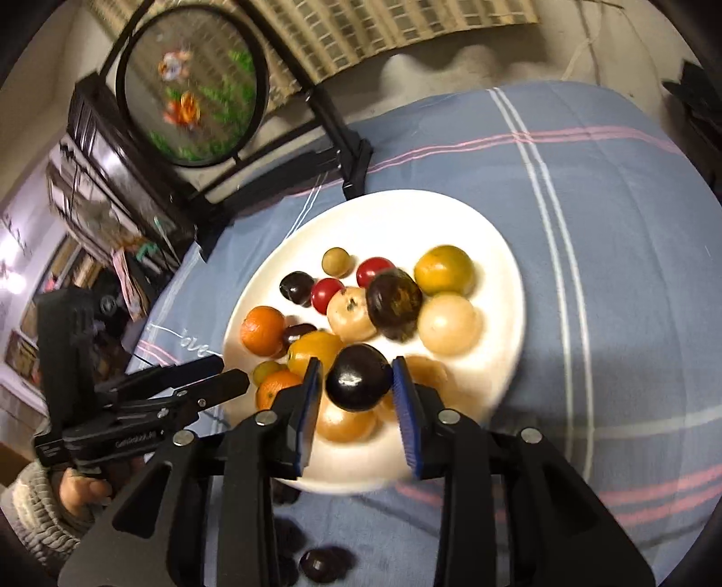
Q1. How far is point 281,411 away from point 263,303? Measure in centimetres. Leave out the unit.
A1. 21.6

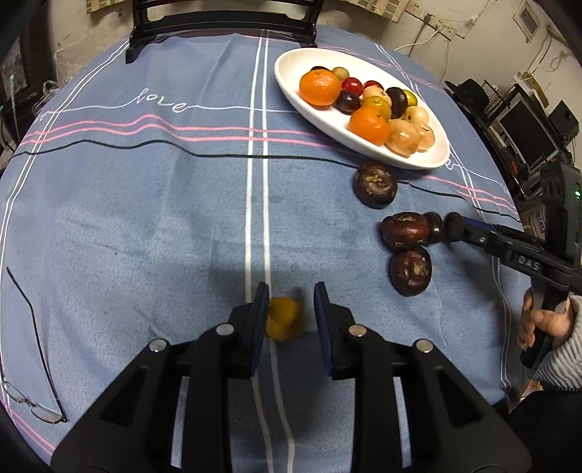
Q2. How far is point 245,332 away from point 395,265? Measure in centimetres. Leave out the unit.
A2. 13.2

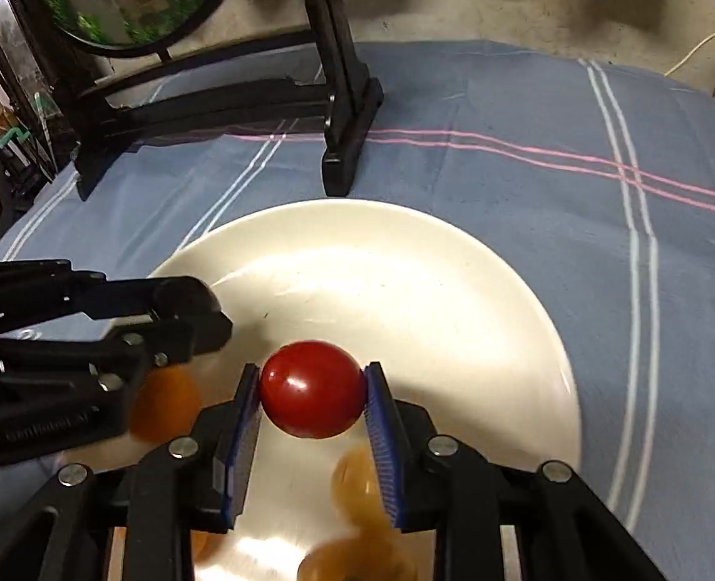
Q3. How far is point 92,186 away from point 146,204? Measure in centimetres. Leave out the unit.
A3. 14.5

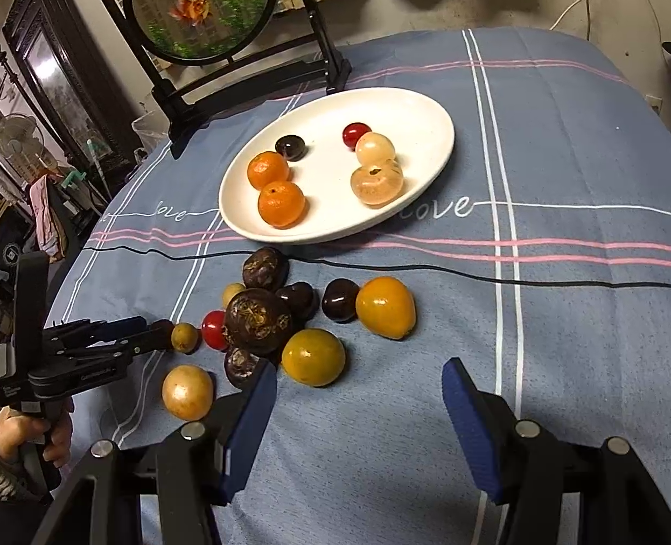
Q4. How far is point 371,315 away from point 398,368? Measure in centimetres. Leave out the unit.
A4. 3.9

